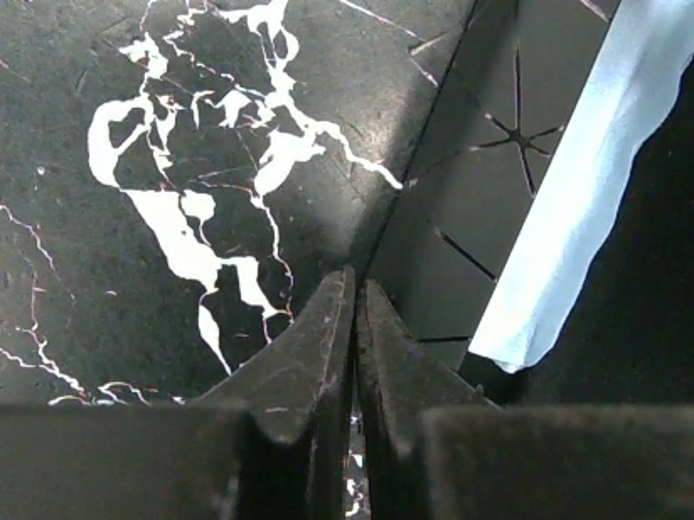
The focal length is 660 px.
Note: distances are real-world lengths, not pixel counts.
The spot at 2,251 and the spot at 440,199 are 103 millimetres apart.
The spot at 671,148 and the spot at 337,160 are 81 millimetres apart.
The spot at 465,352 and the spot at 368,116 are 64 millimetres apart.
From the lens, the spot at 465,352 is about 168 millimetres away.
